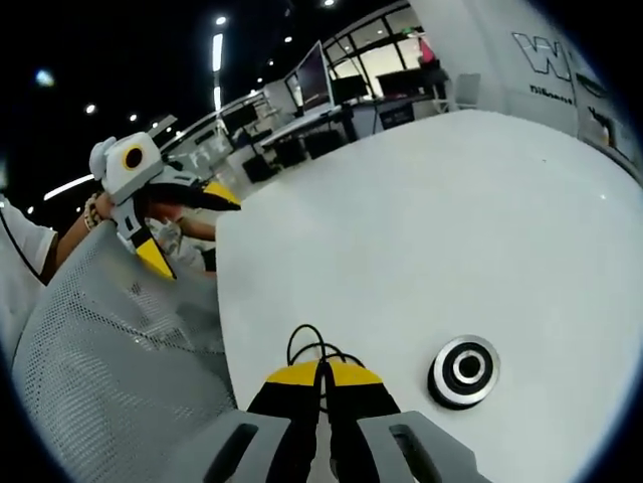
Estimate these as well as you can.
Prompt: How far away does point x=145, y=205 sit from the point where this was shot, in mm? A rough figure will do. Digits only.
Response: 193

Prompt: Give me the direct distance from point x=189, y=157 to point x=415, y=271. Answer in mm. A rough figure will do. Digits only.
Response: 5230

Prompt: Answer this for the image: point x=276, y=305 closer to the camera than point x=189, y=157? Yes or no?
Response: yes

Prompt: For the log: distance between point x=401, y=312 and point x=398, y=207, in mm? A rough figure will do. Digits only.
Response: 145

Prompt: How far is point x=473, y=135 from point x=145, y=205, in mm? A rough figure will do. Digits only.
Response: 674

